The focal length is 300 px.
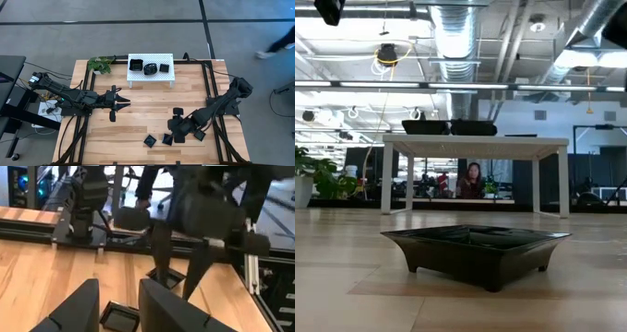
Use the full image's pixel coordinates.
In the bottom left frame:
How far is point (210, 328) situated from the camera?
7.3 centimetres

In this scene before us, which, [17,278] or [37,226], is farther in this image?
[37,226]

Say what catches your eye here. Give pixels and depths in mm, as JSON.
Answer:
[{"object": "table", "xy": [4, 272], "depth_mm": 557}]

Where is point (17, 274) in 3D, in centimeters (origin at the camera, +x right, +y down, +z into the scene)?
(-25.7, 5.0, 55.9)

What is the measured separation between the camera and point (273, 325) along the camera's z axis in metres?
0.579

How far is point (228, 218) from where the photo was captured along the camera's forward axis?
33.4 centimetres

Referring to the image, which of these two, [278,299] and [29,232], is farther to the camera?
[278,299]

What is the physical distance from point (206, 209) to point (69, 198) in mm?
410

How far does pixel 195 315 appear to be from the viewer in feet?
0.260

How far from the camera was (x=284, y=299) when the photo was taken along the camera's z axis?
0.803m

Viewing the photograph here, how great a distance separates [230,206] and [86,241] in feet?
1.361

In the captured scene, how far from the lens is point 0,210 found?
0.780 m

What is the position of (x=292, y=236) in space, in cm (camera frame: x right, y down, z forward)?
(142.3, -12.4, 328.4)

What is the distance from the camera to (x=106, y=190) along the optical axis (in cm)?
63.8

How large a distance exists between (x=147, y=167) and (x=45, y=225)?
2.282 m

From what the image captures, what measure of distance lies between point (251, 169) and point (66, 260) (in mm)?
426

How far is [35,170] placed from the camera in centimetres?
191.7

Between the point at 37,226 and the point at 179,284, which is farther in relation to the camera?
the point at 37,226
